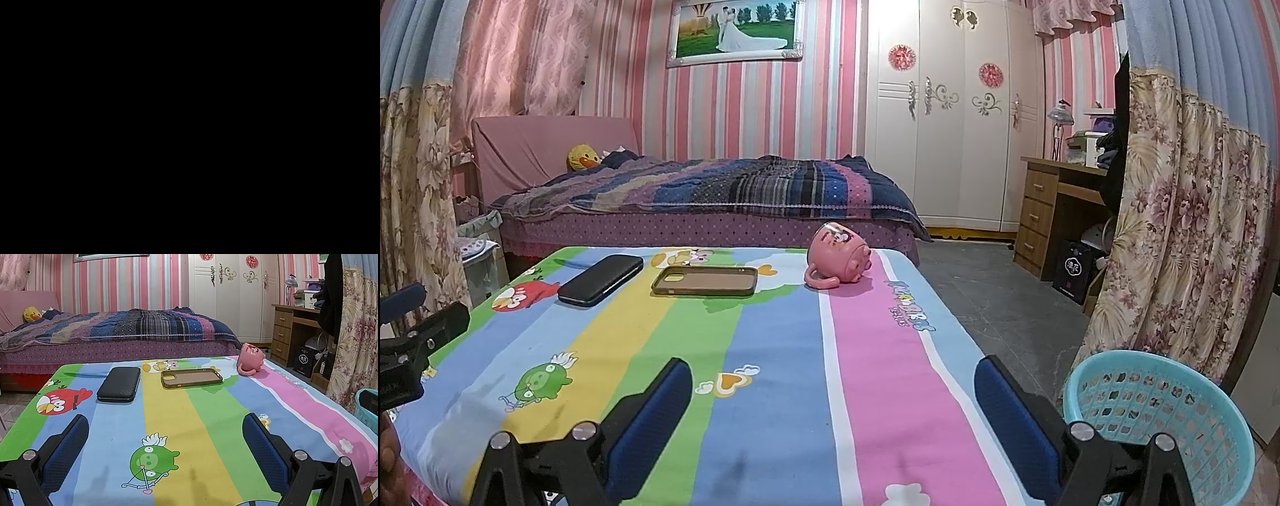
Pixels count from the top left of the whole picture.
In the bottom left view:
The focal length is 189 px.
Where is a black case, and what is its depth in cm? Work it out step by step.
Position in the image: (119, 383)
Edge pixels: (101, 384), (137, 385)
Span in the image = √((137 - 101)² + (385 - 384)²) = 36 px
Actual span ≈ 8.5 cm
Depth = focal length × actual span / span in the image = 189 × 8.5 / 36 = 44.6 cm
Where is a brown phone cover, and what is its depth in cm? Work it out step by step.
Position in the image: (191, 378)
Edge pixels: (161, 380), (221, 375)
Span in the image = √((221 - 161)² + (380 - 375)²) = 60 px
Actual span ≈ 15.8 cm
Depth = focal length × actual span / span in the image = 189 × 15.8 / 60 = 49.8 cm
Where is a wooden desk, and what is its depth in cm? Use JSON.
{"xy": [290, 328], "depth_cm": 183.6}
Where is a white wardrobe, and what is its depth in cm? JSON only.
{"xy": [228, 273], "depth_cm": 243.3}
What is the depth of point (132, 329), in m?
1.246
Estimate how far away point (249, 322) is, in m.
2.676
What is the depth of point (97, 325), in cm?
132.4
